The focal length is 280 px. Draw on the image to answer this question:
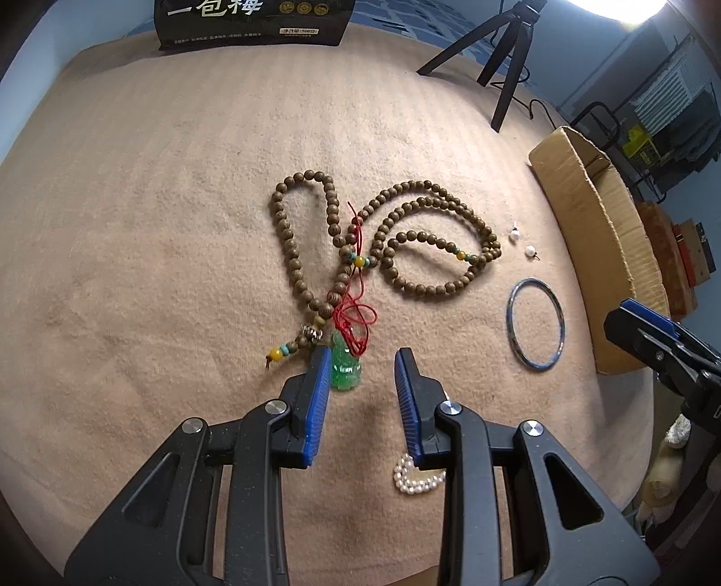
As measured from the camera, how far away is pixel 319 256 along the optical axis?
0.150 meters

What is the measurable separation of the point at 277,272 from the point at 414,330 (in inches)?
3.18

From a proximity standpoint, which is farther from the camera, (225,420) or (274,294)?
(274,294)

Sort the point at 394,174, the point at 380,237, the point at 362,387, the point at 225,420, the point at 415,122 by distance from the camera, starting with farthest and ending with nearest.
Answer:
the point at 415,122 → the point at 394,174 → the point at 380,237 → the point at 362,387 → the point at 225,420

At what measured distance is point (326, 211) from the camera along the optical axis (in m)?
0.161

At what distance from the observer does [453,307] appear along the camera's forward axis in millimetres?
163

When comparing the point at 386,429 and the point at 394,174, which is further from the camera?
the point at 394,174

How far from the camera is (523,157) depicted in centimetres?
26.4

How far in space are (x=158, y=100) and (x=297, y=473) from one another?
0.989 feet

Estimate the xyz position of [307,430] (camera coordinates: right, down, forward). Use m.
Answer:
(-0.016, 0.042, 0.071)

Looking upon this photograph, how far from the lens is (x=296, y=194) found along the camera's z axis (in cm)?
16.0

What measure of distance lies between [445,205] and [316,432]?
16.6cm

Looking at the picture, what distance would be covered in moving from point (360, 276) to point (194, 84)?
9.41 inches

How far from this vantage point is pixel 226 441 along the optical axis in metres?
0.065

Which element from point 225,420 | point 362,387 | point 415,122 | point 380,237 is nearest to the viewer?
point 225,420

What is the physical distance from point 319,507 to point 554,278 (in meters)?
0.245

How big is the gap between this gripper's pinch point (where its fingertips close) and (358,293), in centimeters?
3.5

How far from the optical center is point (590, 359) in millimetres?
190

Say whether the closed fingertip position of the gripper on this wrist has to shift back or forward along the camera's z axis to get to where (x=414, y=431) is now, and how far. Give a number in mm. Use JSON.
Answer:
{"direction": "back", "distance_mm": 59}

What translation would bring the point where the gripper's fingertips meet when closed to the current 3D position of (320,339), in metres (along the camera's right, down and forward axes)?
(-0.020, -0.008, 0.003)

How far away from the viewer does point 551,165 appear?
8.68 inches

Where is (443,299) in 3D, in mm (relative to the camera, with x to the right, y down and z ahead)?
(49, 9, 163)

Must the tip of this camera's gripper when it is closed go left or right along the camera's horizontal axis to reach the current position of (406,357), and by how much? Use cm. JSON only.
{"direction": "right", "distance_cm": 1.9}

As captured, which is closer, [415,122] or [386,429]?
[386,429]

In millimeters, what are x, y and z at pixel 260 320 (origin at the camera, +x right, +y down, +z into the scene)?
(-50, 18, 131)

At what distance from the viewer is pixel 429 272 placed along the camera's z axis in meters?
0.166

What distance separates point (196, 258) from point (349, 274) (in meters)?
0.085
